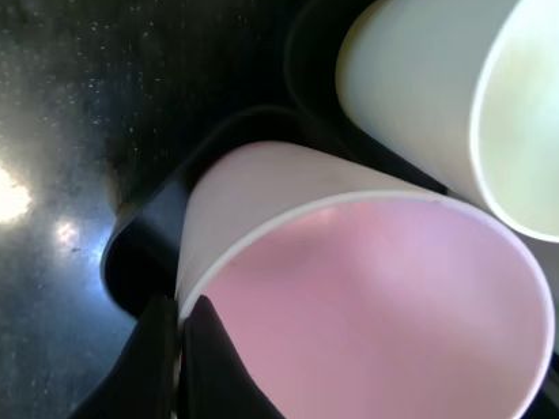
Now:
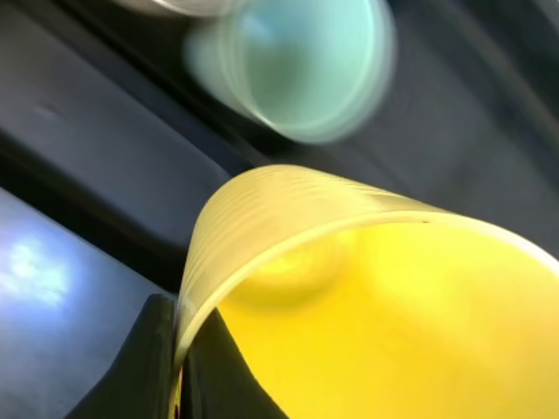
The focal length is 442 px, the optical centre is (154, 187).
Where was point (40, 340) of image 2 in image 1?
out of view
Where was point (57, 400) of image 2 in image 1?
out of view
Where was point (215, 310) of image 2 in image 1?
on the gripper
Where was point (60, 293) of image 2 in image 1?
out of view
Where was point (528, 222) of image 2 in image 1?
out of view
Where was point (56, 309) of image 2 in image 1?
out of view
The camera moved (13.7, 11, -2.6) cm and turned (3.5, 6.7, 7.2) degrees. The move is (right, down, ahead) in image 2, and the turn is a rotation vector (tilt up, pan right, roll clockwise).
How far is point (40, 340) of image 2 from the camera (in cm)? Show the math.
In image 1: out of view, so can't triangulate
Depth ≈ 26.7 cm
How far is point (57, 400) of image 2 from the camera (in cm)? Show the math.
In image 1: out of view, so can't triangulate
Depth ≈ 27.5 cm
